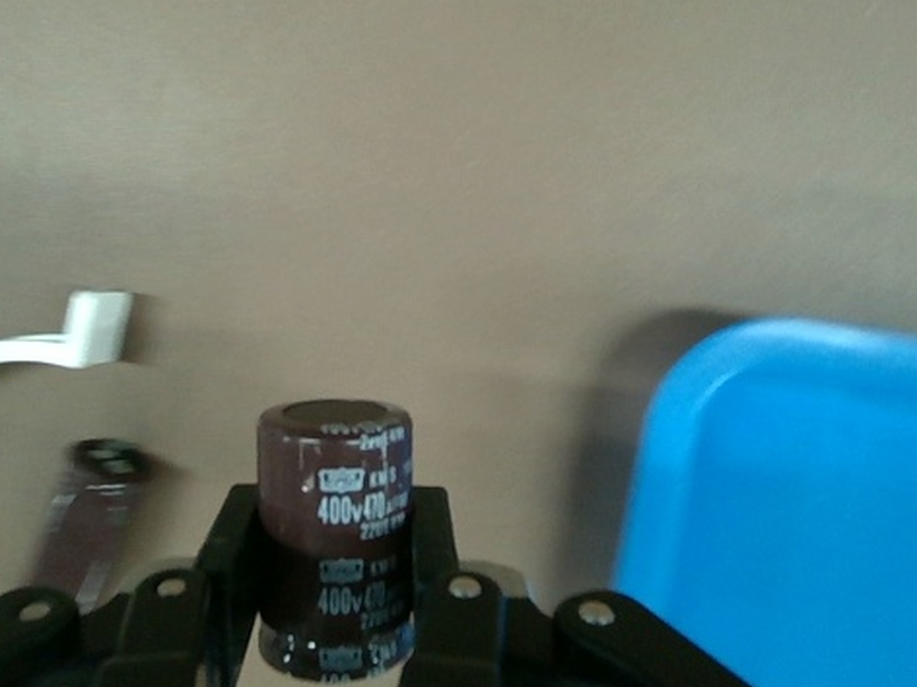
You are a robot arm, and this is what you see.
how far away is the capacitor @ (333,513) from the camera in this shot
A rough figure will do. Reply in plain English.
Answer: The distance between the lens and the capacitor @ (333,513) is 0.13 meters.
Along whichever side is longest, how long is the capacitor @ (333,513)? A rough figure will do. Reply in plain English.
Answer: The span of the capacitor @ (333,513) along its longest direction is 0.05 meters.
Set the gripper width for the capacitor @ (333,513): how wide is it? A rough figure will do. Reply in plain English.
Answer: From the image, the width of the capacitor @ (333,513) is estimated at 0.03 meters.
